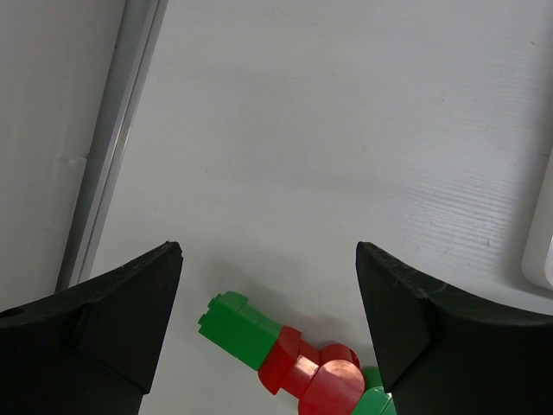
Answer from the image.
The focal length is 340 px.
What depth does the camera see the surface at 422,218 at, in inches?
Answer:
12 in
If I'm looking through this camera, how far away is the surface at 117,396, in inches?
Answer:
4 in
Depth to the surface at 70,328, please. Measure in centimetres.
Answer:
7 cm
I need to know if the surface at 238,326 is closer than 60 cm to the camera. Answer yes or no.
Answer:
yes
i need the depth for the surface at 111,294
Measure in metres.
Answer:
0.09 m
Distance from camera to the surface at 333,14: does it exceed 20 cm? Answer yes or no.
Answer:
yes
